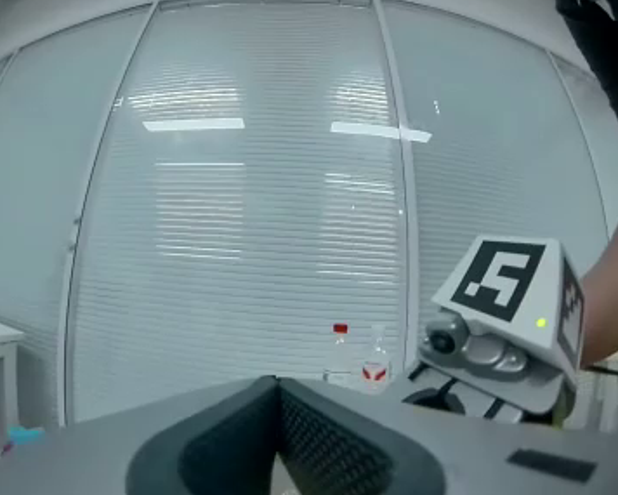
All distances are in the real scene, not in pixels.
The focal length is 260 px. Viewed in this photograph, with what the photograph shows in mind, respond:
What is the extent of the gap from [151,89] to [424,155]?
110.0 cm

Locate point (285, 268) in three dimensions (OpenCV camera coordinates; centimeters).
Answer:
(-7.0, 6.3, 77.9)

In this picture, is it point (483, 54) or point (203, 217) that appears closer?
point (203, 217)

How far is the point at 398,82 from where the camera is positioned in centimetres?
91.5

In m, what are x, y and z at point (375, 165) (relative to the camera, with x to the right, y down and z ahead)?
(0.224, -0.270, 0.847)

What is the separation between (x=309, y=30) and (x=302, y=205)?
834 millimetres

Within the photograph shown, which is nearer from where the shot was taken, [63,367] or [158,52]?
[63,367]

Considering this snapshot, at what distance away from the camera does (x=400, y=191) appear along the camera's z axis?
833 mm

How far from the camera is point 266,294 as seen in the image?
76.4cm

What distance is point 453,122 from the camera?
89.3cm

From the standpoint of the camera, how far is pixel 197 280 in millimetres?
763

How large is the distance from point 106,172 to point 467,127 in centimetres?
138.6

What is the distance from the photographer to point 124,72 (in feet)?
2.94

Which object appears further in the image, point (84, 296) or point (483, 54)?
point (483, 54)

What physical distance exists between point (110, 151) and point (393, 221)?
1074 mm

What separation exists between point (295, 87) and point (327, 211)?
50.3 cm

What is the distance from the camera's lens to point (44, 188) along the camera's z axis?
78.4cm

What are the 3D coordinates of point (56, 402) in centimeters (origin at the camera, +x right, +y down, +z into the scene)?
(-94.3, 60.2, 63.8)

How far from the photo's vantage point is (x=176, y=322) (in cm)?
73.7

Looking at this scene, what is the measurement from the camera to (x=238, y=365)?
0.72 metres

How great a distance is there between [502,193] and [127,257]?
1338 millimetres
